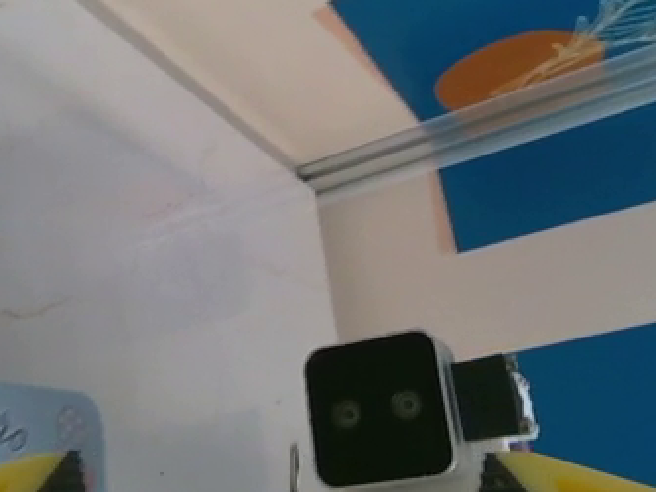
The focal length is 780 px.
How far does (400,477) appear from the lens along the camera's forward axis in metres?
0.217

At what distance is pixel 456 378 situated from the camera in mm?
229

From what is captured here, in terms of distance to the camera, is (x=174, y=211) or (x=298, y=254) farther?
(x=298, y=254)

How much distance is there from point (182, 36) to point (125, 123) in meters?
0.137

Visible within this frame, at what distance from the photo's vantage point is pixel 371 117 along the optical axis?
0.801 meters

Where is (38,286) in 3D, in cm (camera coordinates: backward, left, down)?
(-39.4, 15.1, 2.1)

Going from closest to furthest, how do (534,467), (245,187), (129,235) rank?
(534,467) → (129,235) → (245,187)

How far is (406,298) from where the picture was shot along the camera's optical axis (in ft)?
2.687

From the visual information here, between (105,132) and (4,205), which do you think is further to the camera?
(105,132)

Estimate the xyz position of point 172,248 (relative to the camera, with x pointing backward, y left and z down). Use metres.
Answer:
(-0.532, 0.108, 0.002)

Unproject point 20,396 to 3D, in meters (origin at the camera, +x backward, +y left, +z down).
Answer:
(-0.261, 0.106, 0.052)

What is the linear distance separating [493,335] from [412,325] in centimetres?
8.2

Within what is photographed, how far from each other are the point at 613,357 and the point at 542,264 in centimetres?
10.8

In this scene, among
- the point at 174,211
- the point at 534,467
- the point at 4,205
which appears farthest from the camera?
the point at 174,211

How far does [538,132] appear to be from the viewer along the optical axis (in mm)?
811

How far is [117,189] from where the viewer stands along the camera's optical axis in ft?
1.597

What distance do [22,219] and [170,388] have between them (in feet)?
0.489

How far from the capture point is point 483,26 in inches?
26.83

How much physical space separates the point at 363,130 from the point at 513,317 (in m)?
0.245

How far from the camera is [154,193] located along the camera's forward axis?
0.529 m

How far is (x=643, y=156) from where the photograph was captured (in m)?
0.768

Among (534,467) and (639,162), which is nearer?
(534,467)

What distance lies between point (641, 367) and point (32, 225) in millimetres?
553
